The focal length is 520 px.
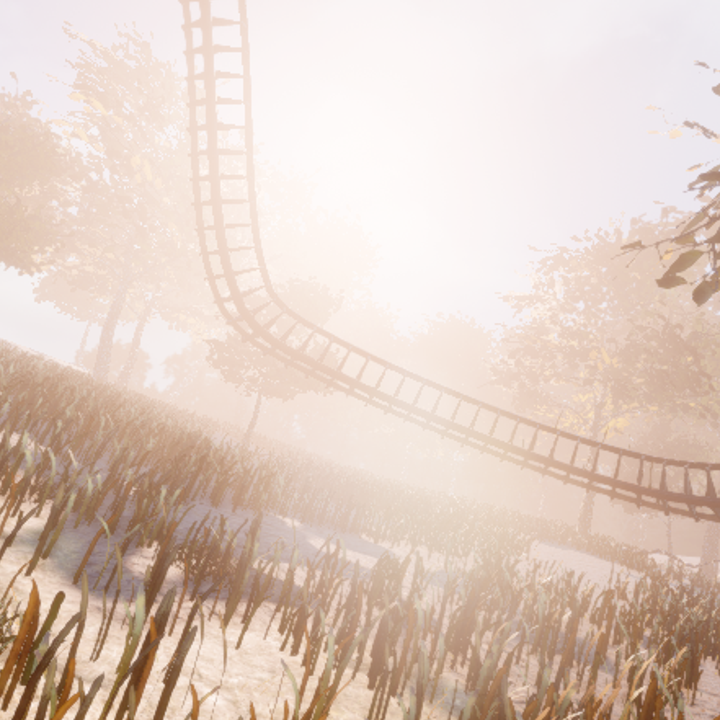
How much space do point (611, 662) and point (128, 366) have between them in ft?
147

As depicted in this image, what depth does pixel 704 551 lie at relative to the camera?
46971 mm

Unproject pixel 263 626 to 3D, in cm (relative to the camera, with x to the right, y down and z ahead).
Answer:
(-133, 382, 782)

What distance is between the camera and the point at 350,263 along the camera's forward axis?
225 feet

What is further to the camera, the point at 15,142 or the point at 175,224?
the point at 175,224

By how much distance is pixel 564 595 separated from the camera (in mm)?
12295

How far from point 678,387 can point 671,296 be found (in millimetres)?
10462

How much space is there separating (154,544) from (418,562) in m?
4.85

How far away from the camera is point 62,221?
31.6 meters

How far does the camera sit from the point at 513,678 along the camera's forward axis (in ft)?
27.9

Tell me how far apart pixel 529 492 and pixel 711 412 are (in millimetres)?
28827

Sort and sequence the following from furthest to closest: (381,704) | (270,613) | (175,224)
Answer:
1. (175,224)
2. (270,613)
3. (381,704)

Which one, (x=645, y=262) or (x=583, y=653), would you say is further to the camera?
(x=645, y=262)

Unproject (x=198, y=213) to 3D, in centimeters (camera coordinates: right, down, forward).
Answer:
(-600, -562, 2046)

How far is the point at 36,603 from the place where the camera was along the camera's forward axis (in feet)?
15.3

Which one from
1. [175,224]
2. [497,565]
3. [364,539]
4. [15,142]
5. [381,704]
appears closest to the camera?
[381,704]

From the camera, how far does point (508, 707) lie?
4.86 metres

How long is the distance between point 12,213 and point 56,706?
30.9m

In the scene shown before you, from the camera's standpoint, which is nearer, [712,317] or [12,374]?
[12,374]

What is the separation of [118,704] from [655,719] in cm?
609

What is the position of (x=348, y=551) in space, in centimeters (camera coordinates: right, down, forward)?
(-21, 507, 1415)

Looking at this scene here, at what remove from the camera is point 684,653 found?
970 centimetres

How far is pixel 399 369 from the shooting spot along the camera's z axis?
22826 millimetres
